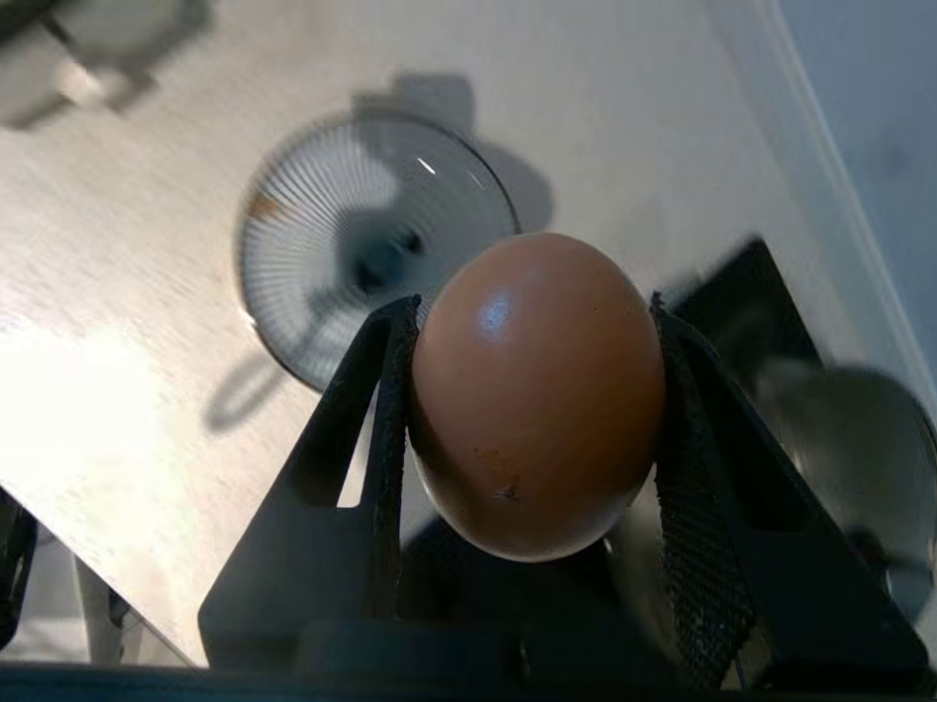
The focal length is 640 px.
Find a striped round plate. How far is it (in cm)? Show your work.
Position in the image: (298, 247)
Edge pixels: (246, 310), (463, 137)
Apparent size = √((463 - 246)² + (310 - 137)²) = 278 px
Real size ≈ 17.2 cm
Distance from the camera = focal length · real size / apparent size = 640 · 17.2 / 278 = 39.6 cm
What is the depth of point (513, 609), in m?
0.457
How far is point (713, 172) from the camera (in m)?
0.483
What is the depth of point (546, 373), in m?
0.106
